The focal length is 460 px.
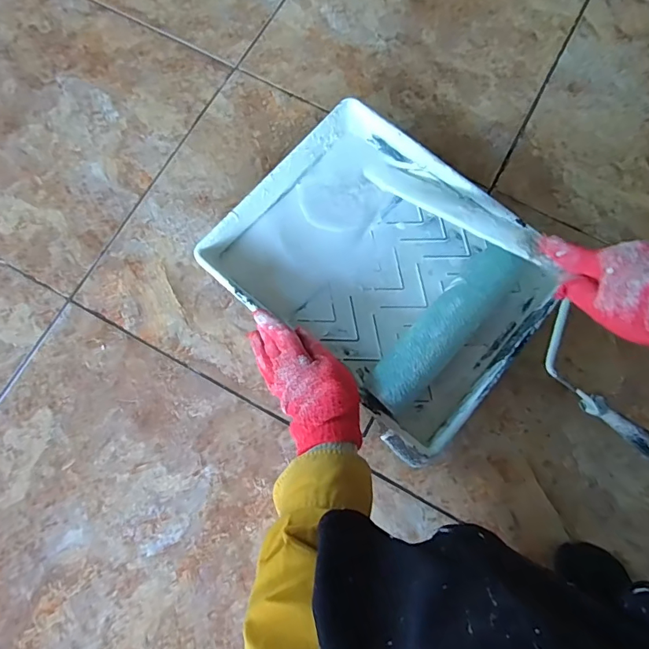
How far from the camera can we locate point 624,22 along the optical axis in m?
0.68

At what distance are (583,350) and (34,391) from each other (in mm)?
668

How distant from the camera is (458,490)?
52.7cm

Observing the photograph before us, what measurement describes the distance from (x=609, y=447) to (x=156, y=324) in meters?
0.57

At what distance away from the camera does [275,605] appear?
323mm

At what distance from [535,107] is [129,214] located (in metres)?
0.59

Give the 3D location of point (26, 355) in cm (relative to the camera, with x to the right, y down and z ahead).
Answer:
(-36.7, 3.8, 56.2)

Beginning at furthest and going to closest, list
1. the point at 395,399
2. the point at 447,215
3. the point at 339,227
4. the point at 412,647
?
the point at 339,227, the point at 447,215, the point at 395,399, the point at 412,647

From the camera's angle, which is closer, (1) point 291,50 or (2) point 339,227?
(2) point 339,227

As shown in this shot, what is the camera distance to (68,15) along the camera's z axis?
2.254ft

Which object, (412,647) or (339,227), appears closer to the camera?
(412,647)

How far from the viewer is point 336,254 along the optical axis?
56.8cm

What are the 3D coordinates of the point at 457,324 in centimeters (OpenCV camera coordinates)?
(14.1, 0.0, 48.3)

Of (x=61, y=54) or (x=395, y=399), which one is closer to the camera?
(x=395, y=399)

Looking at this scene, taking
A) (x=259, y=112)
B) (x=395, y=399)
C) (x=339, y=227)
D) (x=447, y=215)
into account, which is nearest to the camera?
(x=395, y=399)

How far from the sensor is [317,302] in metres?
0.55

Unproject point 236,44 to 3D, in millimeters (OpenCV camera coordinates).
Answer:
(-130, -411, 672)

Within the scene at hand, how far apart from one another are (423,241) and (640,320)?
0.27 m

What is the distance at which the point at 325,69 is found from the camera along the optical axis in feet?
2.17

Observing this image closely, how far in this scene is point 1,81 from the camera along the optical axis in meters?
0.66

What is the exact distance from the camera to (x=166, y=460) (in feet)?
1.75

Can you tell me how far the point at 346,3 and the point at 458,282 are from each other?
1.588ft

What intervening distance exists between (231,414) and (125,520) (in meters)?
0.16
